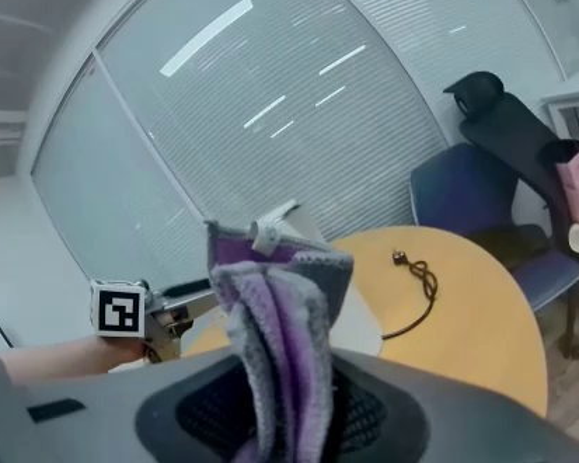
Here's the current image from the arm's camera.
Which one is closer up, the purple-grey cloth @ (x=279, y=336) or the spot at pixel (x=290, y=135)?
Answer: The purple-grey cloth @ (x=279, y=336)
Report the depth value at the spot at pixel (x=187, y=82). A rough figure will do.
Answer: 780 mm
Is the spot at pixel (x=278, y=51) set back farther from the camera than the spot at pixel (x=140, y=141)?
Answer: Nope
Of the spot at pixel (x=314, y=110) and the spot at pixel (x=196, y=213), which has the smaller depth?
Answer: The spot at pixel (x=314, y=110)
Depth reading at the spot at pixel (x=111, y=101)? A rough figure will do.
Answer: 815 mm
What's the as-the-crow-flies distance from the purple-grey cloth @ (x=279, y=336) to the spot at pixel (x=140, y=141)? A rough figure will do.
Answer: 1172 mm
